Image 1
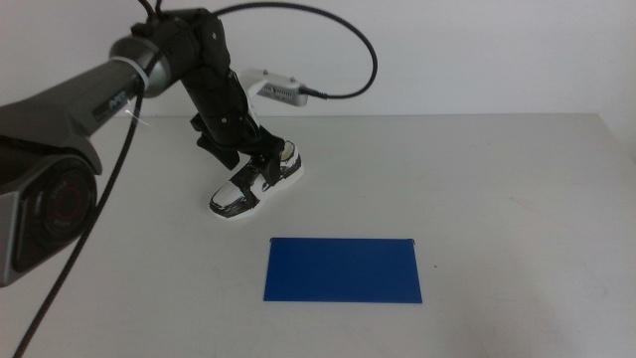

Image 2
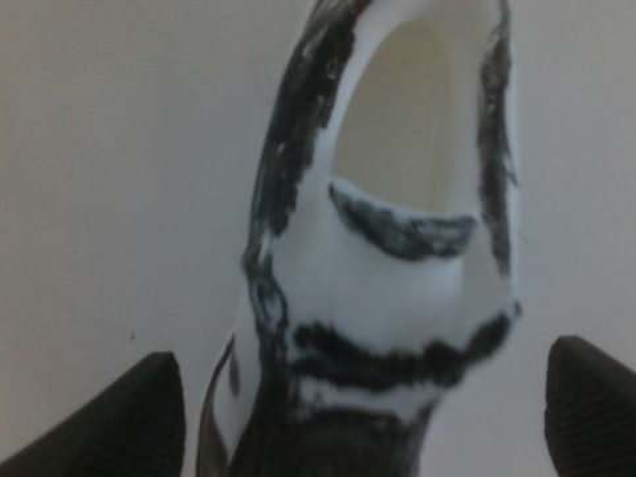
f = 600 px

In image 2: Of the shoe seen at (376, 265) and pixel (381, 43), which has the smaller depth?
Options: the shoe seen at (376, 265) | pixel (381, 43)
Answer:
the shoe seen at (376, 265)
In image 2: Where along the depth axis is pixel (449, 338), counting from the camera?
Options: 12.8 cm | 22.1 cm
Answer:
12.8 cm
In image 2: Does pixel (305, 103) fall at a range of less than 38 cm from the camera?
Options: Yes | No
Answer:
Yes
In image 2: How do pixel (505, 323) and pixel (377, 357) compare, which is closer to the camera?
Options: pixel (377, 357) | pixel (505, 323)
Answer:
pixel (377, 357)
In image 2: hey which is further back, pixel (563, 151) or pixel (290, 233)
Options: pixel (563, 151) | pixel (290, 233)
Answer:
pixel (563, 151)
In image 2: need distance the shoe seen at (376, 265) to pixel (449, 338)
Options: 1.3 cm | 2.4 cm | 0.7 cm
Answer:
2.4 cm
